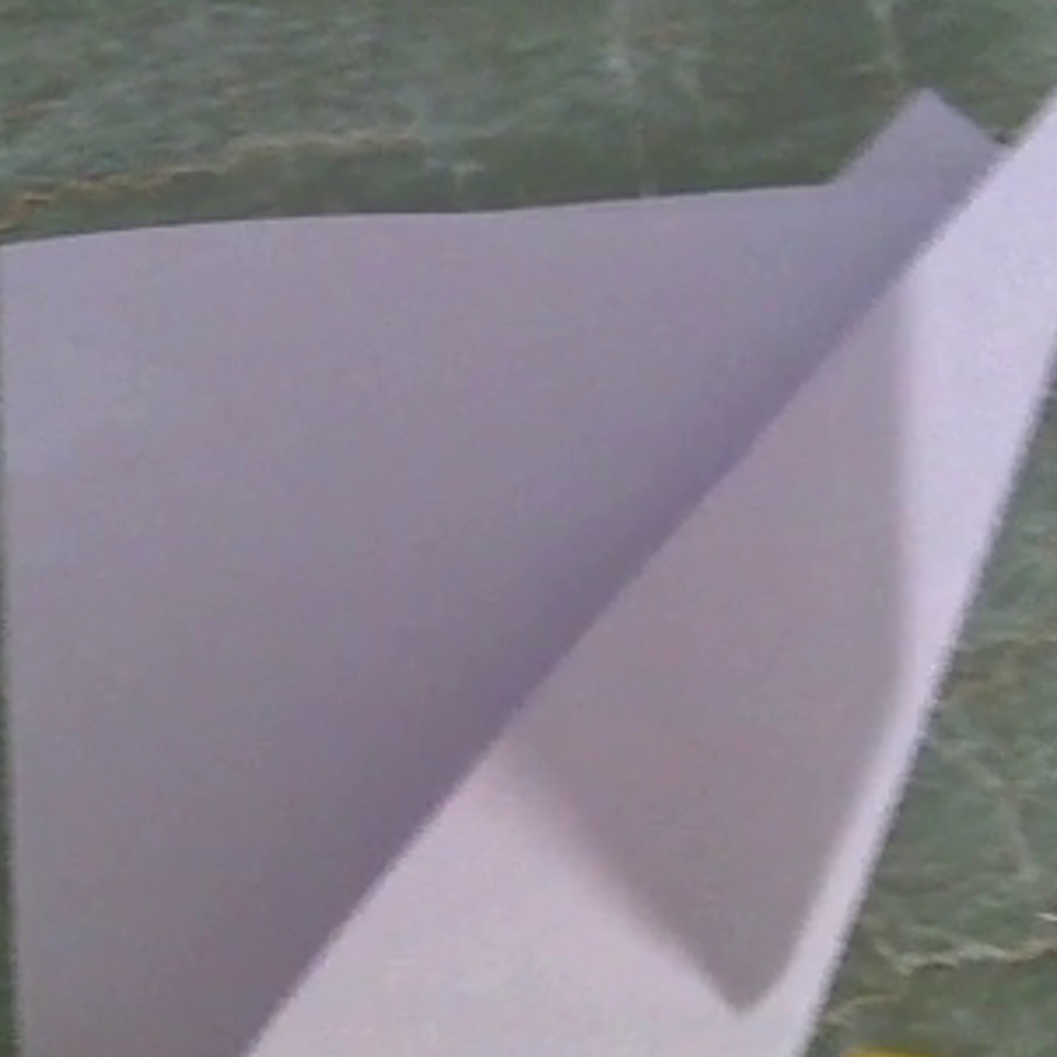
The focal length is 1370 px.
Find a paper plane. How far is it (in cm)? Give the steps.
Position in the image: (425, 831)
Edge pixels: (11, 797), (907, 772)
Apparent size = √((907 − 11)² + (797 − 772)²) = 896 px
Physical size ≈ 7.3 cm
Distance = focal length × physical size ÷ apparent size = 1370 × 7.3 ÷ 896 = 11.2 cm
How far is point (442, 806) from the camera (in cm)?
10.7
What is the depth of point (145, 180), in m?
0.121
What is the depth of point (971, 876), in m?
0.105
